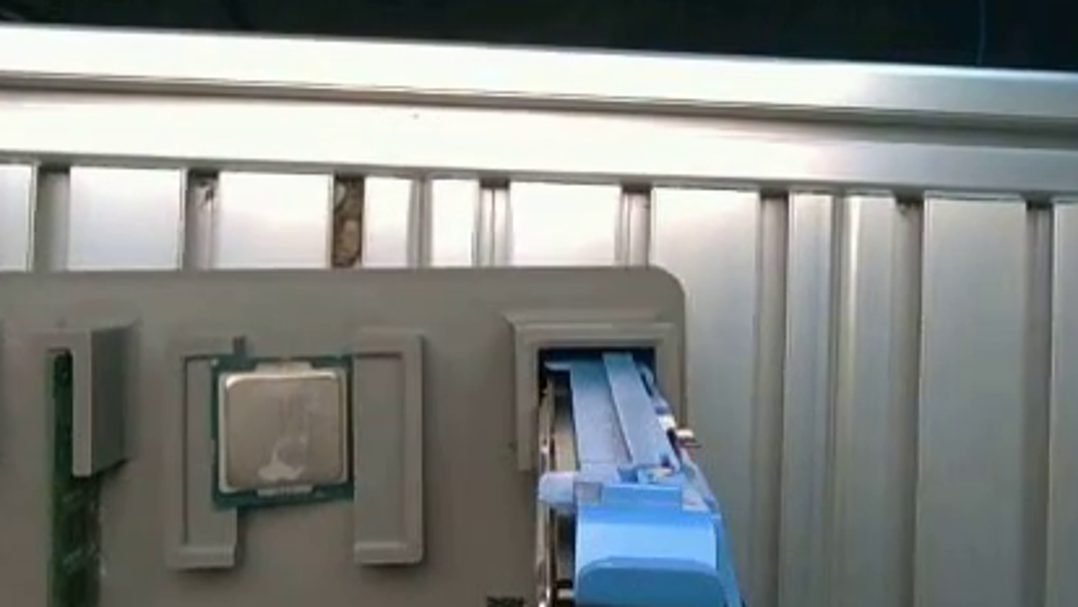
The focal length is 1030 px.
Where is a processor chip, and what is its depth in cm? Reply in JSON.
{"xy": [285, 420], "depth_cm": 25.7}
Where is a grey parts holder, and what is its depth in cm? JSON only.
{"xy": [35, 478], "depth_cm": 25.6}
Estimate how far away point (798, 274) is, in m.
0.29
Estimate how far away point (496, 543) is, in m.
0.25
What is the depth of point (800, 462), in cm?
29.1
